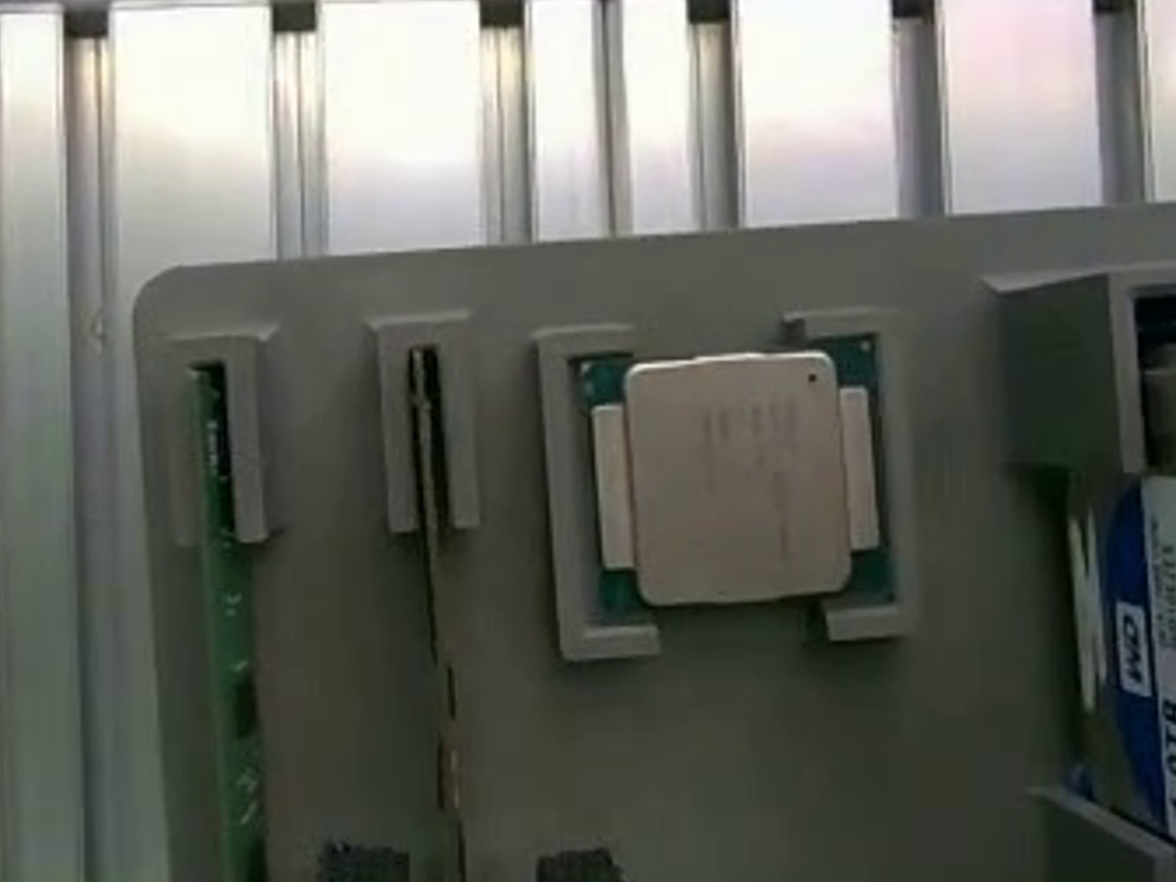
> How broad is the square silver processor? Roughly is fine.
0.04 m.
